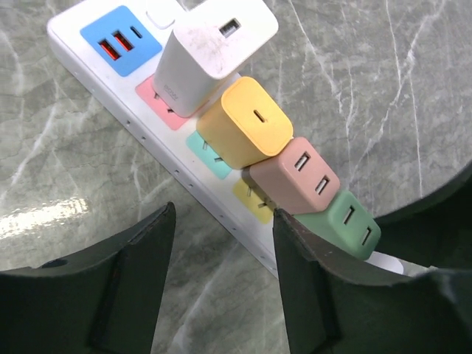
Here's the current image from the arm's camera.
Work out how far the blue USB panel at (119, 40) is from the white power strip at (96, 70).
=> 2.4 cm
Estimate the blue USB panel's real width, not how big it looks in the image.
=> 3.4 cm
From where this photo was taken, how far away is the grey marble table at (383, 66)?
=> 31.6 cm
